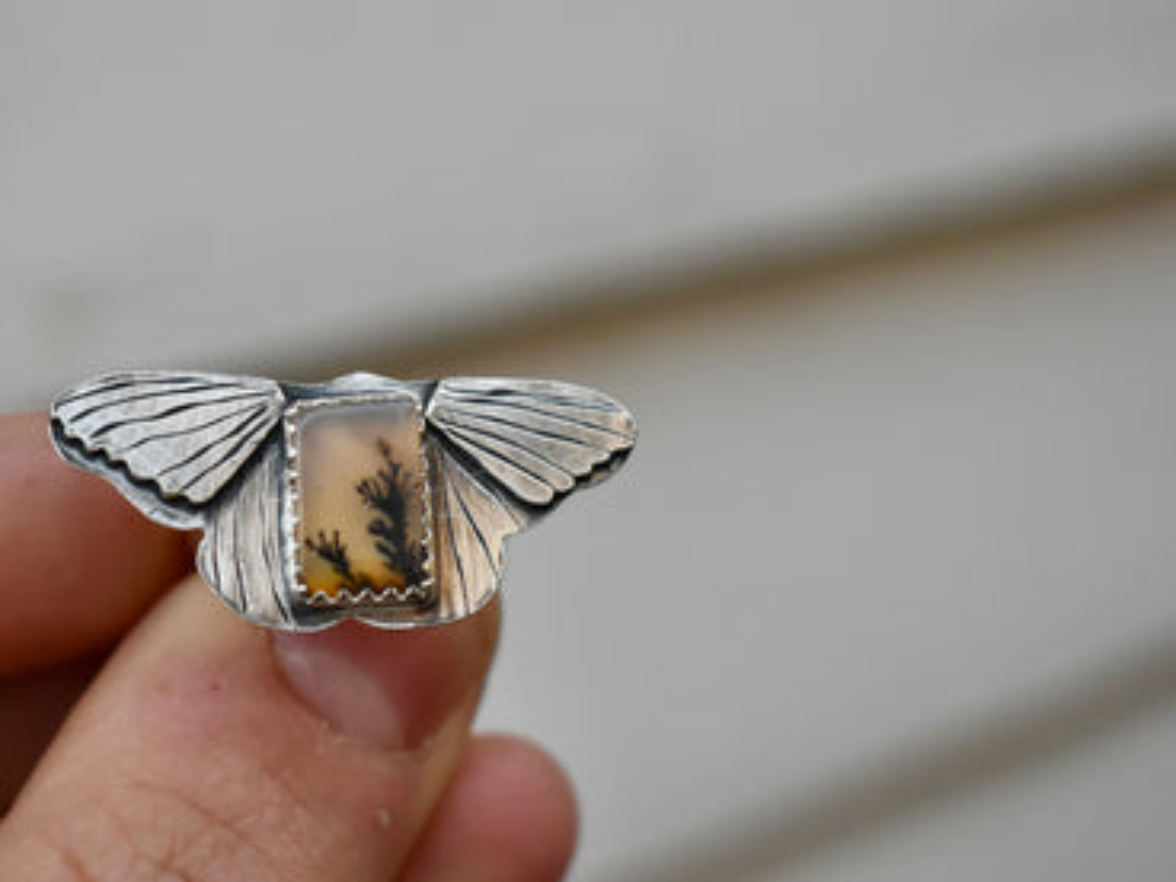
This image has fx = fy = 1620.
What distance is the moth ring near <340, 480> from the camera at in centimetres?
9.6 cm.
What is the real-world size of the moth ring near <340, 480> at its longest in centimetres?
3.3 cm.
